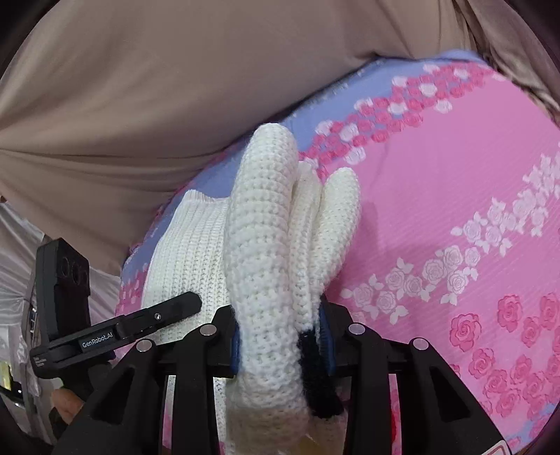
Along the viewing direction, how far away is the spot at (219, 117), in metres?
That's 0.435 m.
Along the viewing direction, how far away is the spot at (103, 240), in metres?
That's 0.680 m.
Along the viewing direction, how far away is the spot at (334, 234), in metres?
That's 0.136 m.
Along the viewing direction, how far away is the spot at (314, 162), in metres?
That's 0.351 m.
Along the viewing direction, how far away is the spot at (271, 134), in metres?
That's 0.118 m.
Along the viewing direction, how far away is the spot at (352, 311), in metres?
That's 0.220 m.
